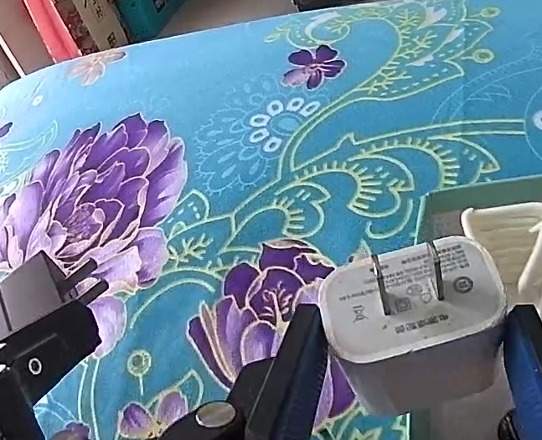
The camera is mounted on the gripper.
camera-to-point at (112, 277) distance (cm): 28.5
deeper of the point at (229, 281) and the point at (124, 64): point at (124, 64)
which farther the point at (80, 106) or the point at (461, 59): point at (80, 106)
camera range to the point at (110, 292) (cm): 27.6
line length the point at (309, 75) to the point at (80, 106) (cm): 22.8
